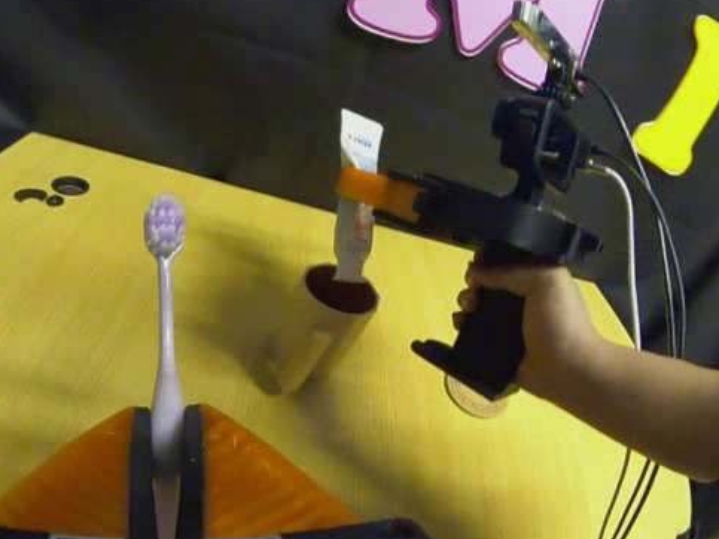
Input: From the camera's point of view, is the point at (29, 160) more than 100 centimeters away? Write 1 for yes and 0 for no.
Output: 0
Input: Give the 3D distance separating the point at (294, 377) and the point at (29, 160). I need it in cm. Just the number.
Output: 50.5
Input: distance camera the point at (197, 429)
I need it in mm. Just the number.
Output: 120
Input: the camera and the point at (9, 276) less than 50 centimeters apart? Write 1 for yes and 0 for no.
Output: 1
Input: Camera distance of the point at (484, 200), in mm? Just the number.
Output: 258
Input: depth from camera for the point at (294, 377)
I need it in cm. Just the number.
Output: 40.6
